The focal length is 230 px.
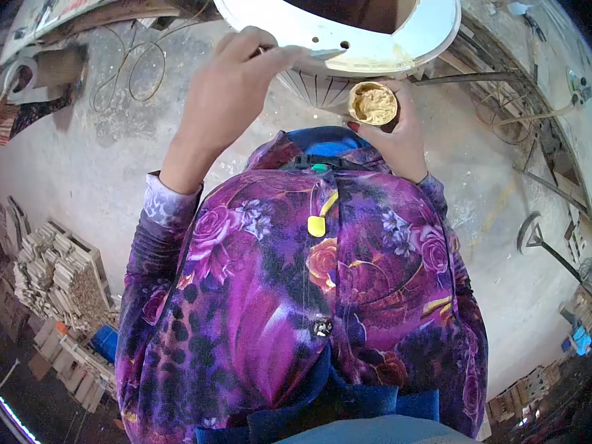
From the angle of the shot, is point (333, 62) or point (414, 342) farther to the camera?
point (333, 62)

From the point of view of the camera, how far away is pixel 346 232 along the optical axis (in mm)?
164

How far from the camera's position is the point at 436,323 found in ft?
0.472

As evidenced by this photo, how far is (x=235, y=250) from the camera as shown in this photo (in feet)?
0.518

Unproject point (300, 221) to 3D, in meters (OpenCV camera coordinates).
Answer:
(0.003, 0.000, 0.167)

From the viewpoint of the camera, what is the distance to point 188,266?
0.162 meters

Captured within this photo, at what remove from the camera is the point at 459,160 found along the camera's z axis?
107.3cm

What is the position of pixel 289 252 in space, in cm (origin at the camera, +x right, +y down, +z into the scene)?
(-0.4, 2.1, 15.5)

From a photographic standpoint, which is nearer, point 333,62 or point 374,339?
point 374,339

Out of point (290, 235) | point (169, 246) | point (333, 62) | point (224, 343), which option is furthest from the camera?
point (169, 246)

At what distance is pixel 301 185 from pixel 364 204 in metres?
0.054

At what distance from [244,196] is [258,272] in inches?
2.57

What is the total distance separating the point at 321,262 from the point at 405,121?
0.192 meters

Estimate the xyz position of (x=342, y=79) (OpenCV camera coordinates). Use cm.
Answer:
(5.9, -17.7, 23.9)

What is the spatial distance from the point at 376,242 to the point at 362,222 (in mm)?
18

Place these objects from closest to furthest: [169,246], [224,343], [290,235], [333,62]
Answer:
[224,343], [290,235], [333,62], [169,246]

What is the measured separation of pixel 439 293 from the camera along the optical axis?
151 mm

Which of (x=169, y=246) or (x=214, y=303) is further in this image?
(x=169, y=246)

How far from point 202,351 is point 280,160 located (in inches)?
8.82

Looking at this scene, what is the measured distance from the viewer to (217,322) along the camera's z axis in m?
0.136

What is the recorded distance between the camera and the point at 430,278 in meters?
0.152

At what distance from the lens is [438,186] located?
0.252m

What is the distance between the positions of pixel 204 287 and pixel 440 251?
0.188 meters
